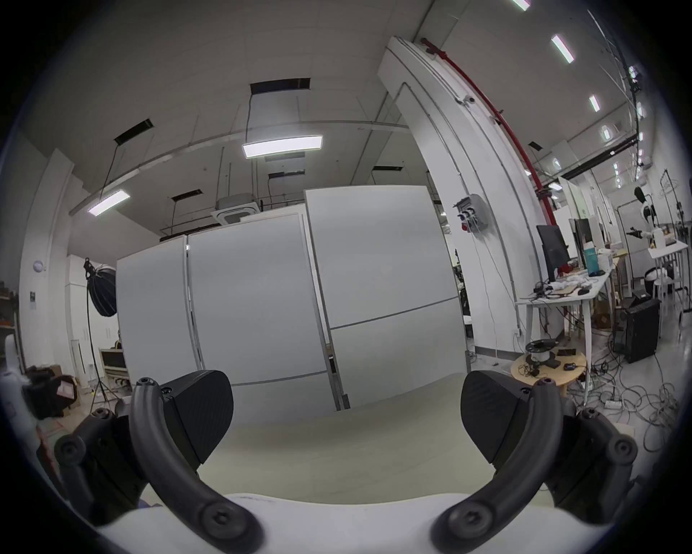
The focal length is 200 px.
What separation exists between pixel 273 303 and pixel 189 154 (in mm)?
5613

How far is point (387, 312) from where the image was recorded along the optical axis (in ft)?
5.005

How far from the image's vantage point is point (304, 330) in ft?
4.635

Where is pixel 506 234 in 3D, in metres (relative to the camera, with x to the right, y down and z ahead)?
(1.638, -0.442, 1.647)

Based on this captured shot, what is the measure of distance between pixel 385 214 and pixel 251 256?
1132 mm

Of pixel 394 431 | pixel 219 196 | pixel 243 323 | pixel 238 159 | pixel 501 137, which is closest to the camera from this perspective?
pixel 394 431

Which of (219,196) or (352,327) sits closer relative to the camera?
(352,327)

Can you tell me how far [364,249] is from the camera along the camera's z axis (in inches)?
61.95

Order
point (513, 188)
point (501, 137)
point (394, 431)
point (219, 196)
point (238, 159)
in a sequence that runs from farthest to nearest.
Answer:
point (219, 196)
point (238, 159)
point (501, 137)
point (513, 188)
point (394, 431)

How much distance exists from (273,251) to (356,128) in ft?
11.862

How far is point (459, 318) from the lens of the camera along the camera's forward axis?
1653 millimetres

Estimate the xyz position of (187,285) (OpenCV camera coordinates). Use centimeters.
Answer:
(-123.5, 6.2, 129.6)

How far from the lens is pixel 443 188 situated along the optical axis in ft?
7.808

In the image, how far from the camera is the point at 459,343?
1.613m

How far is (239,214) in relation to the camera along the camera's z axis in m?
4.122

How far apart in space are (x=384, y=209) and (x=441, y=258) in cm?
67.7

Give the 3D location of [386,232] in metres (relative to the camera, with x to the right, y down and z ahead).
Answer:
(0.333, -0.373, 1.636)

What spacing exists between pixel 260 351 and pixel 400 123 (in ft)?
16.638

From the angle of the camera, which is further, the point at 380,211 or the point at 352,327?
the point at 380,211

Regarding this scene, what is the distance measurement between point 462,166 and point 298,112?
3927 millimetres

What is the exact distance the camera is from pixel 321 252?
1.505 metres

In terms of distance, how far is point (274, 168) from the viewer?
18.824ft

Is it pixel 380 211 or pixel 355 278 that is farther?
pixel 380 211
